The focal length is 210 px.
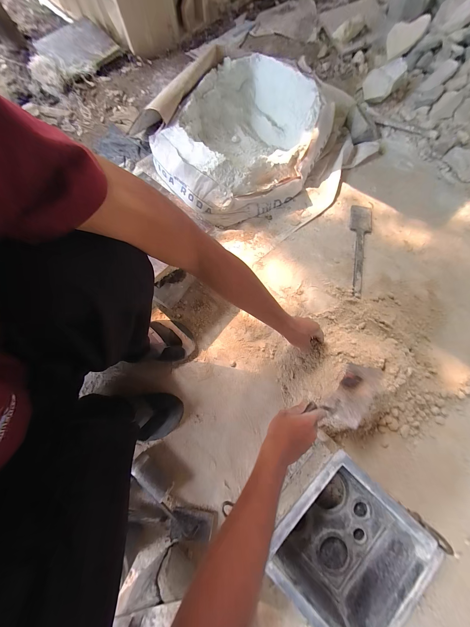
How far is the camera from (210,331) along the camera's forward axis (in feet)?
1.95

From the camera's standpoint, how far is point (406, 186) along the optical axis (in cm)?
73.9

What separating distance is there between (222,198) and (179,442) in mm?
666

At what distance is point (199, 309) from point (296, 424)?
0.37 meters

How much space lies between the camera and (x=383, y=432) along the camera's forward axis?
51.9 cm

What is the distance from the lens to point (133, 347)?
16.82 inches

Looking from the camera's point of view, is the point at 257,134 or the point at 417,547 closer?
the point at 417,547

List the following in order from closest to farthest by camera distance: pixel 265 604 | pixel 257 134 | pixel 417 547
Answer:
pixel 417 547 < pixel 265 604 < pixel 257 134

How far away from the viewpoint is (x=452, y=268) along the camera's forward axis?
0.63 m

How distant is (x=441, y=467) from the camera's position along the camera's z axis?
0.51m

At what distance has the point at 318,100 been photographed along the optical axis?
640mm

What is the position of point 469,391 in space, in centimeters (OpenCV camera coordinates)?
(59.4, 19.7, 53.7)

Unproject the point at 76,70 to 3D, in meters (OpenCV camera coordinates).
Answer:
(-0.552, -0.849, 0.740)

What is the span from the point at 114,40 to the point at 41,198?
1.21m

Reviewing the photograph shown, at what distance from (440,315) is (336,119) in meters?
0.74

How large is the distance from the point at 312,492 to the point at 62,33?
1.65m

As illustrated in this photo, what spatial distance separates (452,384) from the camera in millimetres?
544

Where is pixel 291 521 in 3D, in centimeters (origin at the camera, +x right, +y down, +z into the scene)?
(10.1, 37.2, 37.9)

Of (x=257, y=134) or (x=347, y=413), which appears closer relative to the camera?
(x=347, y=413)

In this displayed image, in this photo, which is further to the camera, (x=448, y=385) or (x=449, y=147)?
(x=449, y=147)

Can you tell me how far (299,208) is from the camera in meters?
0.70

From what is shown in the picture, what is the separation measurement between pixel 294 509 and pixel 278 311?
1.177 ft

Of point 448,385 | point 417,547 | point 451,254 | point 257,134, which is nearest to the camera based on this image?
point 417,547
